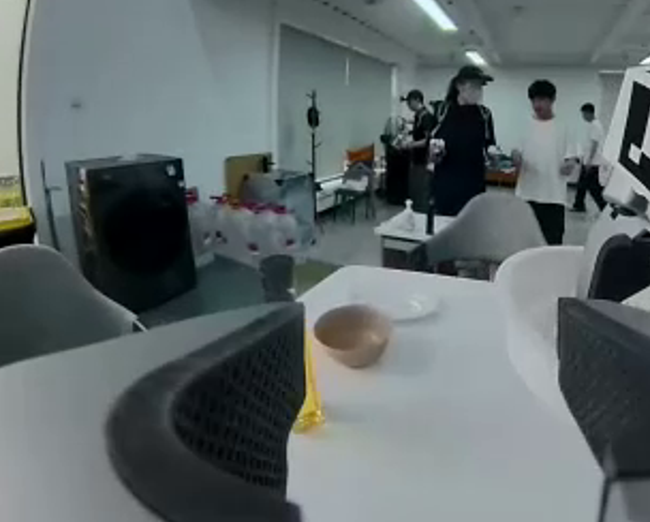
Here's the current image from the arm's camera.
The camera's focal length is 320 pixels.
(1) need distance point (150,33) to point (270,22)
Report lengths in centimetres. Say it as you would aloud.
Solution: One hundred sixty centimetres
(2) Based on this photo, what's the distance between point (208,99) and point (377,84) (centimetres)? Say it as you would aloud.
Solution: Three hundred seventy-three centimetres
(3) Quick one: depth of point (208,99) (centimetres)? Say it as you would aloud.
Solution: Three hundred thirty-one centimetres
